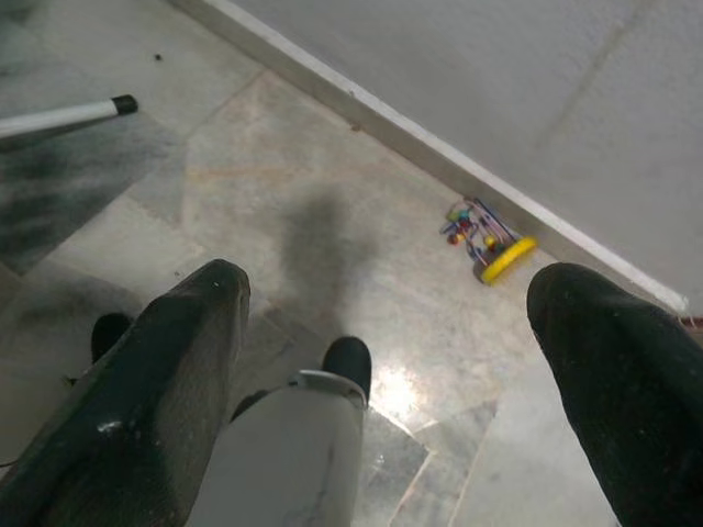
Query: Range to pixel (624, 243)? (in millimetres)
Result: 522
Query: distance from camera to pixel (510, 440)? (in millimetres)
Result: 613
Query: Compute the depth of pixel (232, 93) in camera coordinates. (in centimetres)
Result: 70.8
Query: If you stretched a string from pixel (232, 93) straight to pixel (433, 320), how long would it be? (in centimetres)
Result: 46.9
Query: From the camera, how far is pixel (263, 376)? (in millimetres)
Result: 637
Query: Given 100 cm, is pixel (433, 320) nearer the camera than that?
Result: yes
